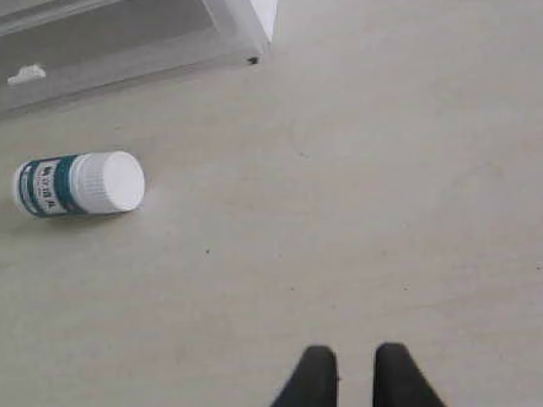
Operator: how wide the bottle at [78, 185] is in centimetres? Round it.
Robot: 4
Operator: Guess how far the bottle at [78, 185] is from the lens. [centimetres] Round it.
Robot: 35
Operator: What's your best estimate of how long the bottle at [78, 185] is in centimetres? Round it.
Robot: 8
